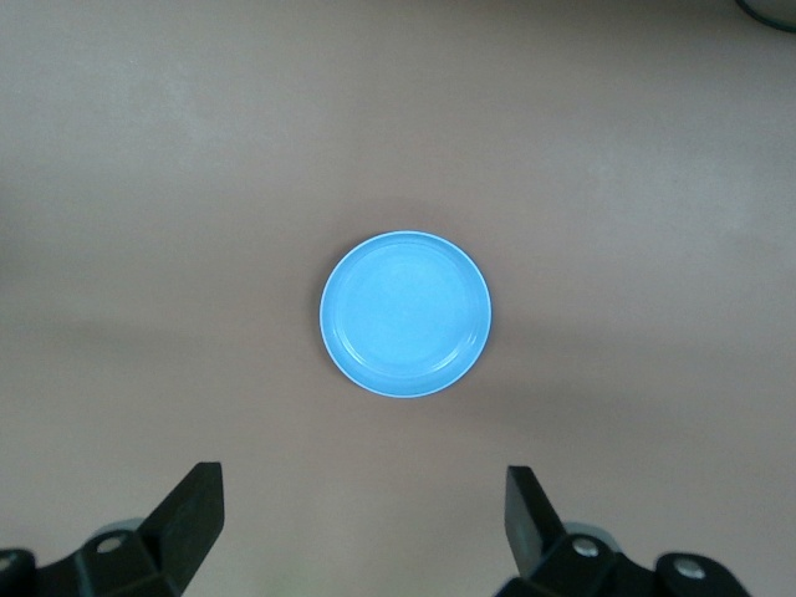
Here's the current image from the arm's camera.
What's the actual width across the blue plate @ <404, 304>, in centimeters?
19.6
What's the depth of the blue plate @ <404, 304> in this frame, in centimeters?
56.8
